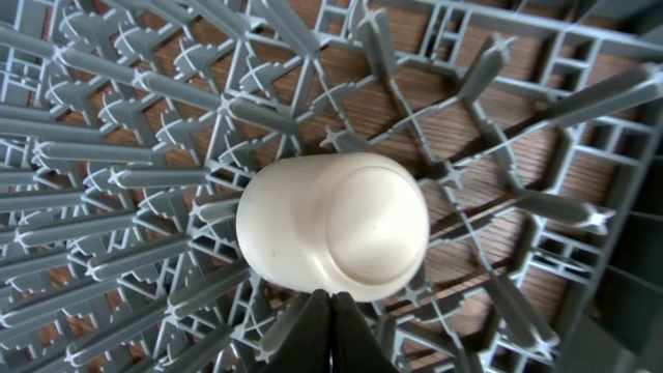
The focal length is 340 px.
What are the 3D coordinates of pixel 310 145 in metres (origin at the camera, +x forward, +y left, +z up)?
(0.232, 0.015, 0.029)

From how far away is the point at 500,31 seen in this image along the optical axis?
0.671ft

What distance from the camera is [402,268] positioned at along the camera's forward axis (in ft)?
0.42

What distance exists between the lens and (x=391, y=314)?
22.0cm

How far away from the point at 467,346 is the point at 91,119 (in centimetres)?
32.6

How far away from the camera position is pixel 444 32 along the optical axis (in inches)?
7.98

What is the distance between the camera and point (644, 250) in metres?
0.17

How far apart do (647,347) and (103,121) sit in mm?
369

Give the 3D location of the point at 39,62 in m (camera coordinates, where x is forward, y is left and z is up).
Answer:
(0.276, 0.243, 0.103)

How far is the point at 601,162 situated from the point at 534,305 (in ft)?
0.31

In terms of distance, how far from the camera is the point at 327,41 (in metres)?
0.22

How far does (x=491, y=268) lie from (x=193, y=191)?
8.43 inches

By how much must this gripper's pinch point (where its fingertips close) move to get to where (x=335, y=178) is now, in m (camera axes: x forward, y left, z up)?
(0.029, -0.002, 0.037)

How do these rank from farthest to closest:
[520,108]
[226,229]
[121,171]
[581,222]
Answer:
[226,229]
[520,108]
[121,171]
[581,222]

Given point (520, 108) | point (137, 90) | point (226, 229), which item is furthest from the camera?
point (137, 90)

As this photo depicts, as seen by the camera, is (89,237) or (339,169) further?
(89,237)

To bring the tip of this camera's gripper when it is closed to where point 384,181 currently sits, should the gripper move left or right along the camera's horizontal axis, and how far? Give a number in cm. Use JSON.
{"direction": "right", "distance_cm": 2.1}

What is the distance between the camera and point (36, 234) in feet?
0.64

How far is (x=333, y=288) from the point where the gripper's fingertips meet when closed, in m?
0.03

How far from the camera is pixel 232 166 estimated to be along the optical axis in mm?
237

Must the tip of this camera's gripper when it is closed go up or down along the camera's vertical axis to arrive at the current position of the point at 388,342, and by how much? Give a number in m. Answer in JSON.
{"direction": "down", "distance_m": 0.064}

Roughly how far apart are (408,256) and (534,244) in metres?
0.11

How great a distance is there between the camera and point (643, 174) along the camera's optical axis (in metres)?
0.18

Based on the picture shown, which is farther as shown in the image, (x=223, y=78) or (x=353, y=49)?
(x=223, y=78)

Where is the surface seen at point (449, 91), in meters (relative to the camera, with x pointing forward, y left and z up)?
(0.214, -0.074, 0.061)

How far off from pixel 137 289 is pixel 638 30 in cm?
36.6

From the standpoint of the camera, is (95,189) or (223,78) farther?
(95,189)
